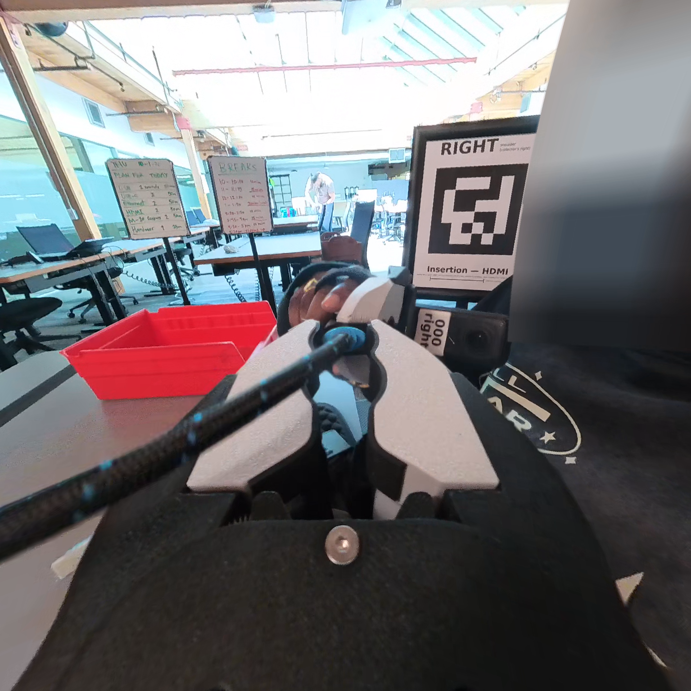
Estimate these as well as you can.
The z-distance from the camera to the brown table at (56, 430) is 0.446 metres.
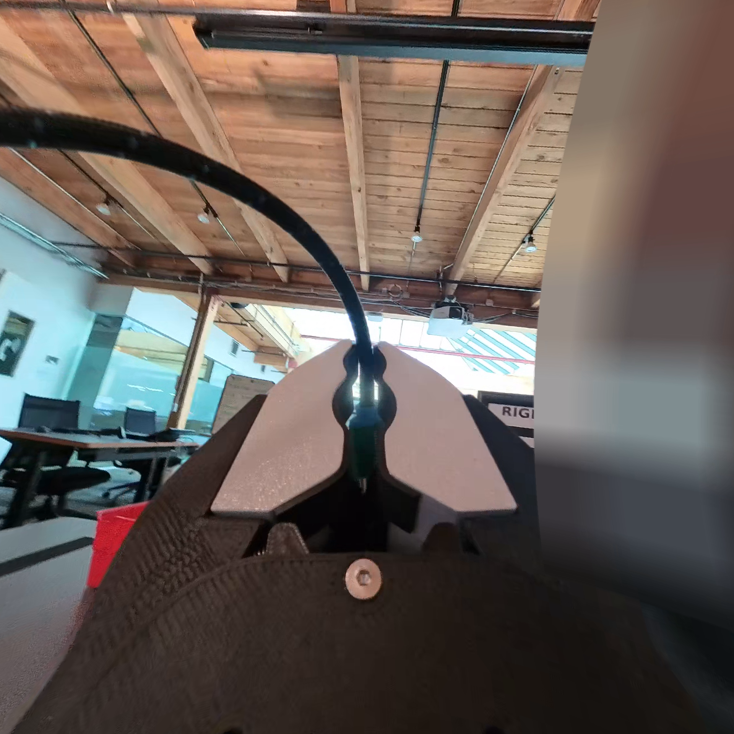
The z-distance from the camera to the wooden plank ceiling at (397, 139) is 2.571 metres.
